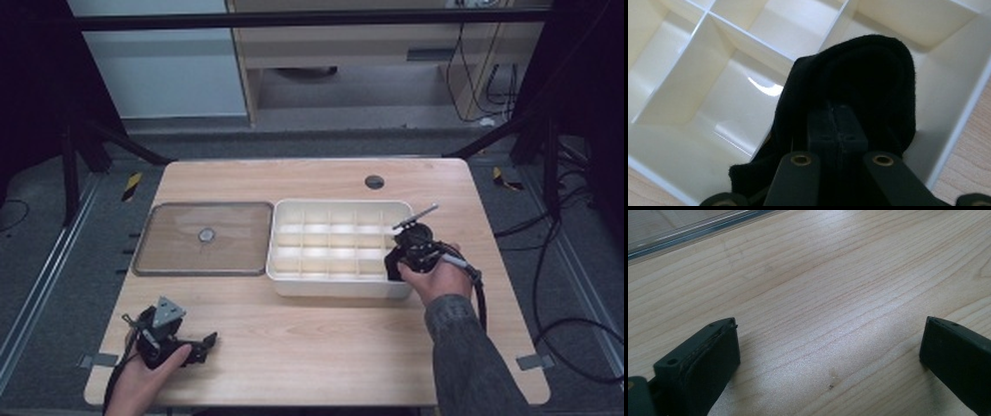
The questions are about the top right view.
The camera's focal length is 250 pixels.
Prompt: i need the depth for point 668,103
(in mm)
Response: around 126 millimeters

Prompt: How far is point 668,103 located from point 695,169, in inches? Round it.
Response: around 2 inches

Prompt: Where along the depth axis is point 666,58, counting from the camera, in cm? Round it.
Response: around 17 centimeters

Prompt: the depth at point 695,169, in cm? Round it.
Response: around 9 centimeters

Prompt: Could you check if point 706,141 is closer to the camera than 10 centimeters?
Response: no

